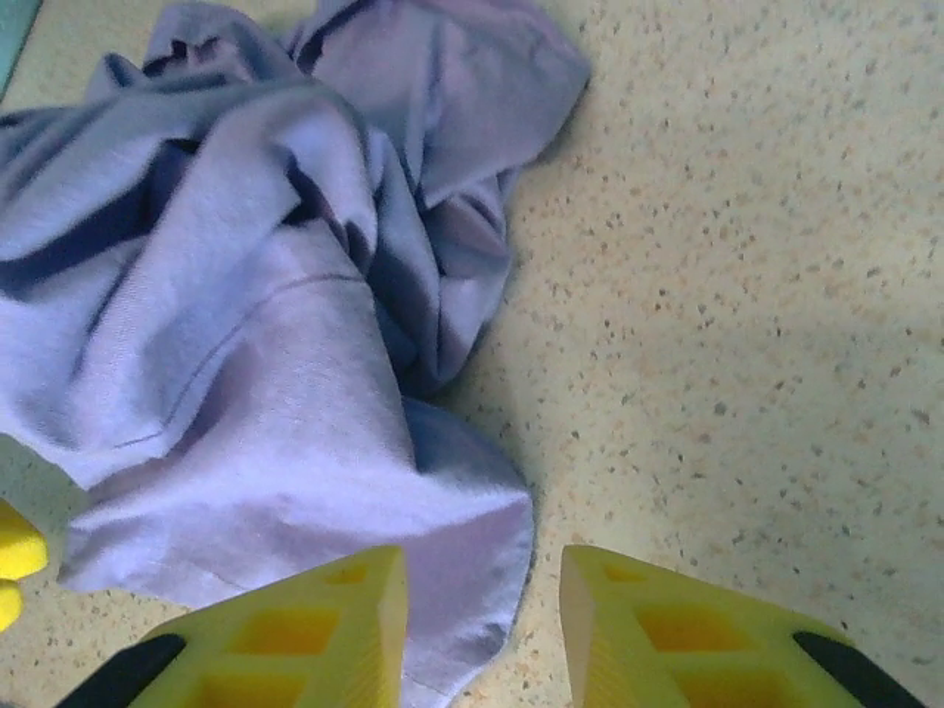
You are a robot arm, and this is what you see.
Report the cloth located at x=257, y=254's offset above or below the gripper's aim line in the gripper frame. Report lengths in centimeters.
2.8 centimeters up
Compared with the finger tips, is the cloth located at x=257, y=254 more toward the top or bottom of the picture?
top
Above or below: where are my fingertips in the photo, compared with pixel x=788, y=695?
above
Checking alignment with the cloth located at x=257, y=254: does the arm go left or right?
left
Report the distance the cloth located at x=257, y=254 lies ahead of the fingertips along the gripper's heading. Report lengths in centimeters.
about 8.7 centimeters
